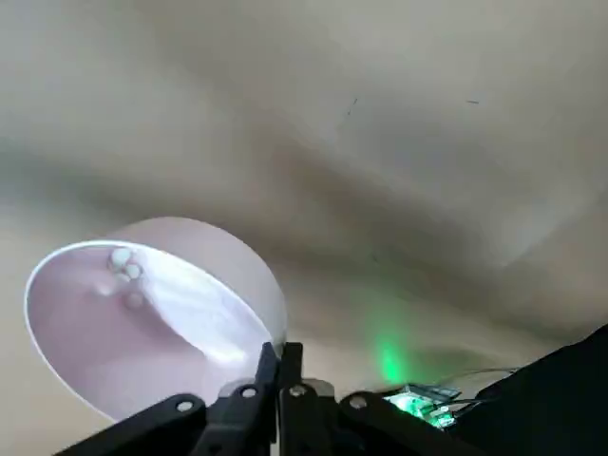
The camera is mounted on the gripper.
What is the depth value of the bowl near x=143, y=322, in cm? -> About 19.8 cm.
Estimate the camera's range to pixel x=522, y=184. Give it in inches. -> About 15.4 in.
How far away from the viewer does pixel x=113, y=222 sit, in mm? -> About 373 mm.
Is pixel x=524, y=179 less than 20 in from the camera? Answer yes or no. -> Yes.
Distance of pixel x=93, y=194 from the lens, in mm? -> About 346 mm.
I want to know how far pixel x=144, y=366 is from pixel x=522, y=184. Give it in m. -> About 0.393 m.
